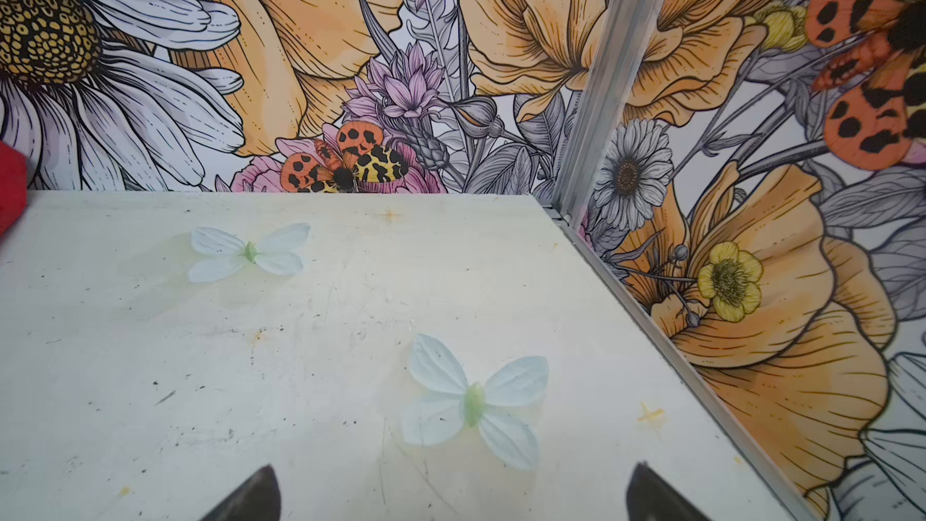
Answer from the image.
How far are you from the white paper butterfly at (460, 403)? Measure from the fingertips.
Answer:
13.8 cm.
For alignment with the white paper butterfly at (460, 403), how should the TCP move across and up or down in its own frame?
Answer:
Right by 0.7 cm and down by 8.1 cm.
